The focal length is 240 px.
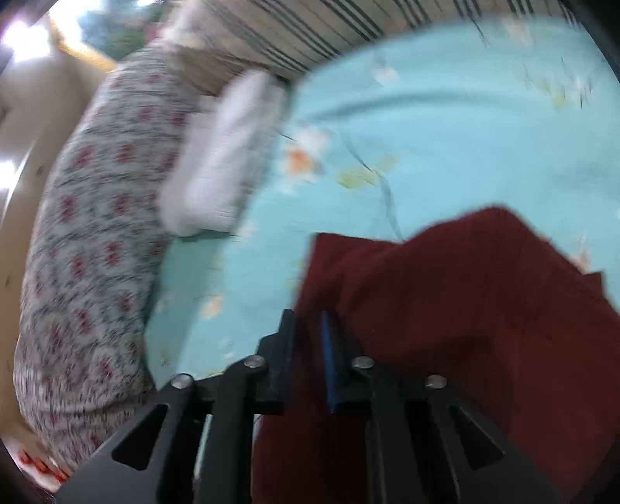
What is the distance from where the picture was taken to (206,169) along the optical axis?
361mm

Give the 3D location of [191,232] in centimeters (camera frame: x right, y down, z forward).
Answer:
(-24.8, -4.9, 46.8)

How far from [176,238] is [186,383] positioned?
0.56 meters

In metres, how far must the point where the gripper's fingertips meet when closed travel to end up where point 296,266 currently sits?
0.11

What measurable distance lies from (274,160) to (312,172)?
104 millimetres

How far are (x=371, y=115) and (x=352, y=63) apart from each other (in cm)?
12.2

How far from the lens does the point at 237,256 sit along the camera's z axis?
0.32 meters

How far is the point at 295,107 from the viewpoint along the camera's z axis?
0.34 metres

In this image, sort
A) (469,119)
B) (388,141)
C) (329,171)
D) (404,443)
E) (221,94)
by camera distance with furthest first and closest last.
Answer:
(221,94)
(329,171)
(388,141)
(469,119)
(404,443)

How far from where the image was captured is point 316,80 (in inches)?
12.10

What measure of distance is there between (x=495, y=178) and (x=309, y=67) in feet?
1.17

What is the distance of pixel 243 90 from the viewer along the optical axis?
35.5cm

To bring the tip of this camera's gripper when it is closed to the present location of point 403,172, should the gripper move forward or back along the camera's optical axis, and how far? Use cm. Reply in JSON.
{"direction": "forward", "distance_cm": 5.7}

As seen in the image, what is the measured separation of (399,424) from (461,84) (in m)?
0.26

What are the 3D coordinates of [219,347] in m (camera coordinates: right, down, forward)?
(-0.113, 0.118, 0.276)

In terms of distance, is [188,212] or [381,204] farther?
[188,212]

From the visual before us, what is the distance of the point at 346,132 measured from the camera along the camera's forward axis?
24.6 centimetres

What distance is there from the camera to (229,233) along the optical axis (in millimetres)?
375

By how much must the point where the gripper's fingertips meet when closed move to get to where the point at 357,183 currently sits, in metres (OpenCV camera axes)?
(0.048, -0.107, 0.093)

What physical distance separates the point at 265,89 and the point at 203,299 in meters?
0.39

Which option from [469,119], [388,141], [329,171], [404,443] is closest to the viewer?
[404,443]

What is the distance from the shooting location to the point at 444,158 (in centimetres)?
15.9

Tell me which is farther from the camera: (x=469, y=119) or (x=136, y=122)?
(x=136, y=122)

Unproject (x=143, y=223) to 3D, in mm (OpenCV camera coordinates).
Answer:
(-376, -73, 452)

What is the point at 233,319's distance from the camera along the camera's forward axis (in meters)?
0.28

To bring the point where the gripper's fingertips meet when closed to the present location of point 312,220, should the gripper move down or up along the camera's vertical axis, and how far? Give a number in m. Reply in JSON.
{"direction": "up", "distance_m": 0.074}
